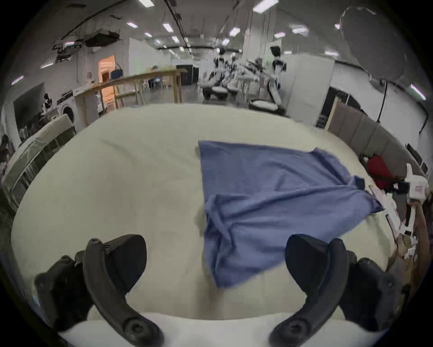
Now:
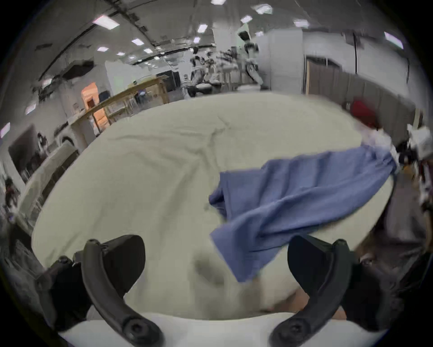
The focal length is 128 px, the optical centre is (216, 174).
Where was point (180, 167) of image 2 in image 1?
[163, 247]
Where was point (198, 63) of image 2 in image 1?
[220, 65]
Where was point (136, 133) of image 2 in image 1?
[126, 139]
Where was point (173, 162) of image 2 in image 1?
[155, 231]
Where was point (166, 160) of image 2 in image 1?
[146, 222]
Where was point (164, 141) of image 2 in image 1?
[152, 176]
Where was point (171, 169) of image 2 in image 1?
[151, 245]
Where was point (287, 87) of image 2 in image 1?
[302, 114]
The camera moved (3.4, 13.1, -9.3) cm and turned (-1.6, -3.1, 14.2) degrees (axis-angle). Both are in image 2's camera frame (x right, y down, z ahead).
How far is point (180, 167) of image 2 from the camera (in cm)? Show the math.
Same point in image 1: (163, 247)
Lens distortion: too large to triangulate
Estimated depth ~ 25.7 cm
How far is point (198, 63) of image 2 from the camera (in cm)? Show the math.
Same point in image 1: (220, 65)
Lens distortion: too large to triangulate
Estimated depth ~ 259.4 cm
